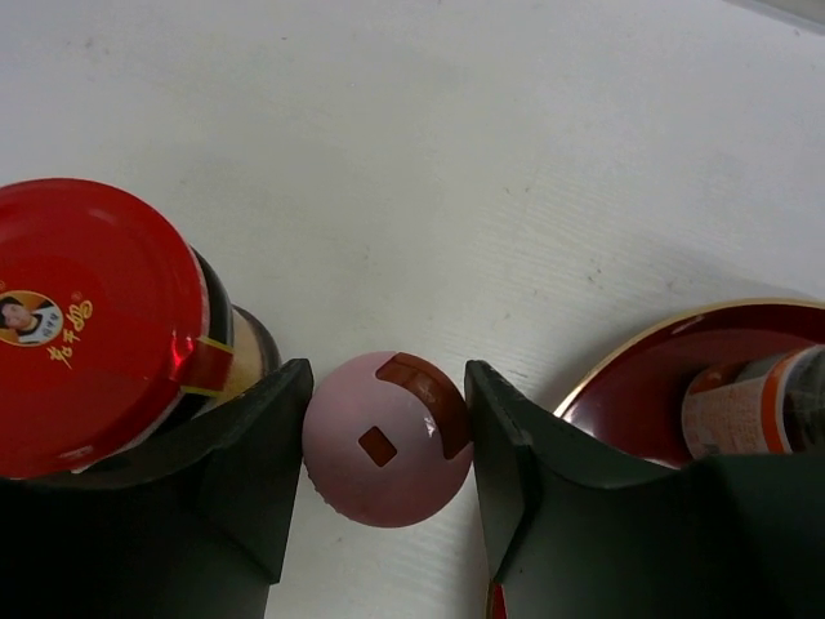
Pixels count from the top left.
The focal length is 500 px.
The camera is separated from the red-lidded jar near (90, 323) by 11 centimetres.
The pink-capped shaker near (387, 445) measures 4 centimetres across.
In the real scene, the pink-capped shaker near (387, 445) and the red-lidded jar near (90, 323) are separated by 7 centimetres, point to point.
